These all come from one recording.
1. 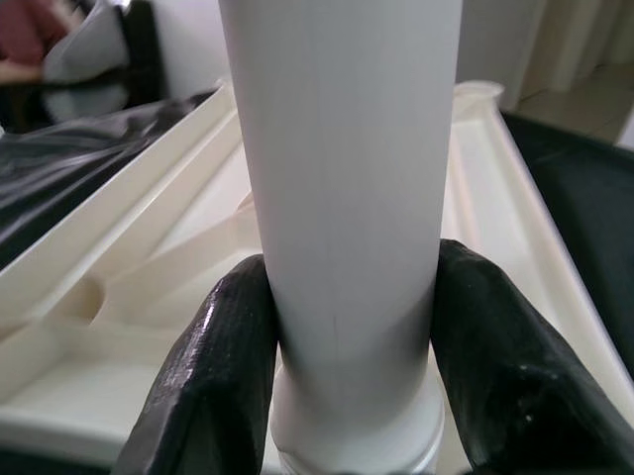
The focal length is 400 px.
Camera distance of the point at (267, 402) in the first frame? around 74 mm
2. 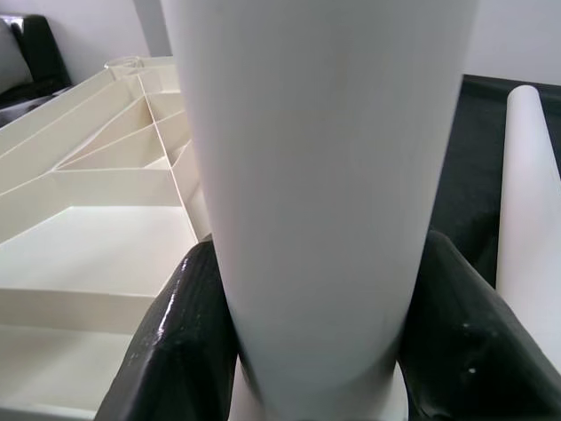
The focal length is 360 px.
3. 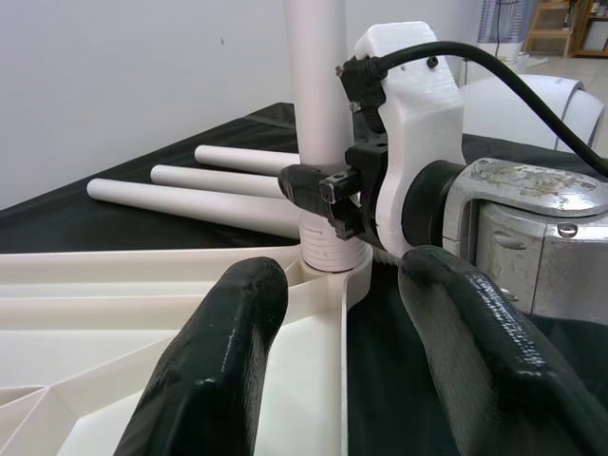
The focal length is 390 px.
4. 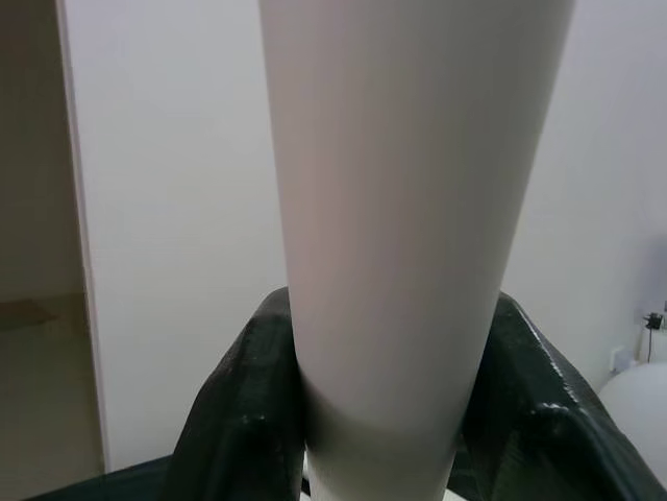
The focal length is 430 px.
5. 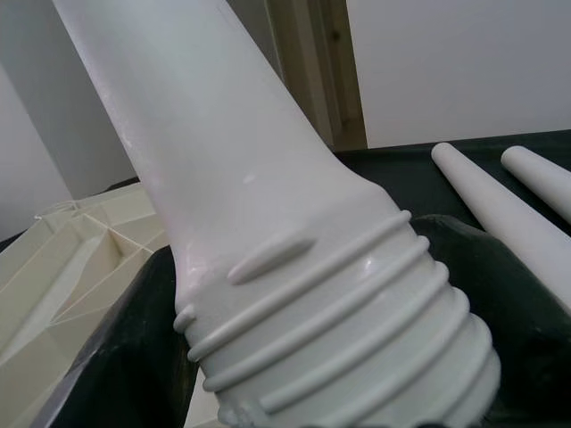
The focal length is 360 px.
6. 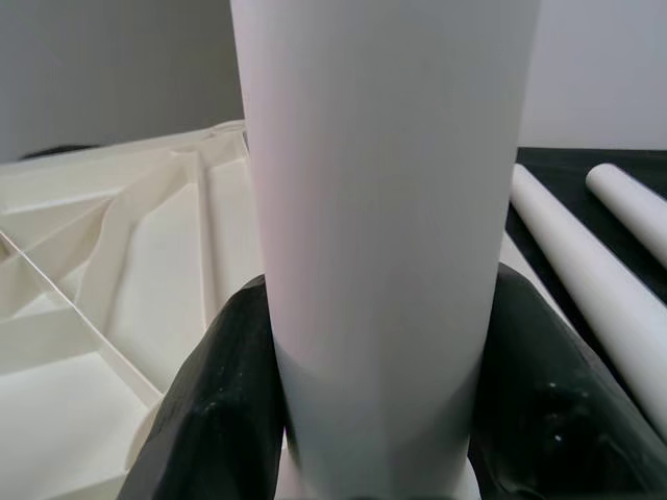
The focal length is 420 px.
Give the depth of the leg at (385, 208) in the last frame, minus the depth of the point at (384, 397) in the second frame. -20 mm
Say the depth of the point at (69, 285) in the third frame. around 327 mm
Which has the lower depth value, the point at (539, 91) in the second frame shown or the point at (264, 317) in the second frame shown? the point at (264, 317) in the second frame shown
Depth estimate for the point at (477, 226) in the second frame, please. around 268 mm
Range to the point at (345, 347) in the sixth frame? around 58 mm
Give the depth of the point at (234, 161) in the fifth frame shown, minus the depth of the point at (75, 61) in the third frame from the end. -344 mm
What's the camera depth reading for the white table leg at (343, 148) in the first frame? around 61 mm
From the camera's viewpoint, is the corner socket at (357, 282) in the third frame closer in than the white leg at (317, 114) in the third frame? no
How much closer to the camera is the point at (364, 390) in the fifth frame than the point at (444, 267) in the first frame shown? 24 mm
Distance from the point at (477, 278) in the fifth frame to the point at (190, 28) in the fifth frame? around 73 mm
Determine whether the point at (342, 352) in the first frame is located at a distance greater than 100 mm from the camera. no
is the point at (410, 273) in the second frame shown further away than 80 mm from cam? no
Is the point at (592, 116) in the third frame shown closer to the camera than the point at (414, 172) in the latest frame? no
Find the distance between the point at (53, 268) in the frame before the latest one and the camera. around 369 mm
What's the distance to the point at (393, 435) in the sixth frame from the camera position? around 63 mm
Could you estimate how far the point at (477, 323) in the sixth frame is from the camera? around 62 mm
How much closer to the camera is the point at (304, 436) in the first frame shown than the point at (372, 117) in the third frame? 93 mm
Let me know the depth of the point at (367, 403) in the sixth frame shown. around 61 mm
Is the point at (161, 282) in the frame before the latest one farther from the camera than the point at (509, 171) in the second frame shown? no
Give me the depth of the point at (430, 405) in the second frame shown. around 60 mm
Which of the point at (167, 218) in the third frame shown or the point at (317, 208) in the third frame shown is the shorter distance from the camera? the point at (317, 208) in the third frame shown
